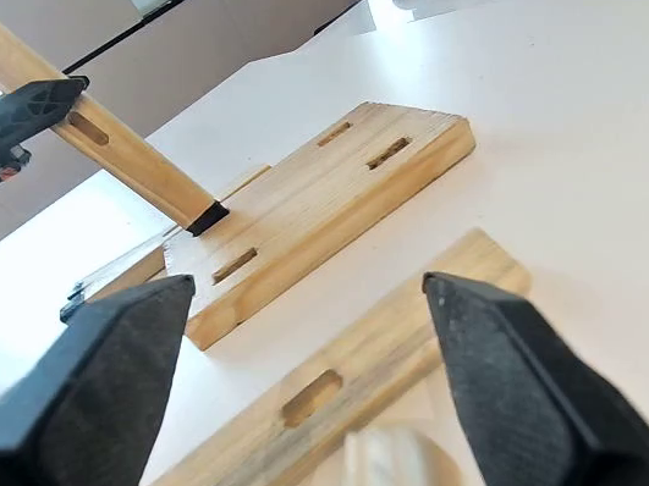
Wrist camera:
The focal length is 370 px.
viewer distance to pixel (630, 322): 14 centimeters
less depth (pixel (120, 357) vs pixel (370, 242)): pixel (120, 357)
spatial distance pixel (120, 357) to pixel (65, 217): 75 centimeters
